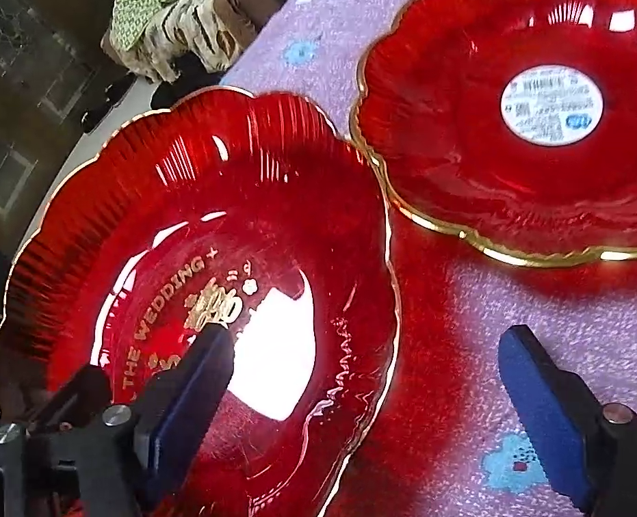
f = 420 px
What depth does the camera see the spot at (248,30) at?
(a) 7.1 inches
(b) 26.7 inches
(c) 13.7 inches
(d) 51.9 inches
(d) 51.9 inches
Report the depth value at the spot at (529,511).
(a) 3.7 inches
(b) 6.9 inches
(a) 3.7 inches
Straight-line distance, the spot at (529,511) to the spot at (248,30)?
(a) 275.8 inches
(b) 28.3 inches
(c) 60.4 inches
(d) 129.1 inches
(c) 60.4 inches
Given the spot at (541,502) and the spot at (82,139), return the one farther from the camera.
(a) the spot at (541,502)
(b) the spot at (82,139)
(b) the spot at (82,139)
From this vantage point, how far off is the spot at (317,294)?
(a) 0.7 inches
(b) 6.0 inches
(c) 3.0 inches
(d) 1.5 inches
(b) 6.0 inches
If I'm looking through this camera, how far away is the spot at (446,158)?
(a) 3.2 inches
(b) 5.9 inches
(b) 5.9 inches
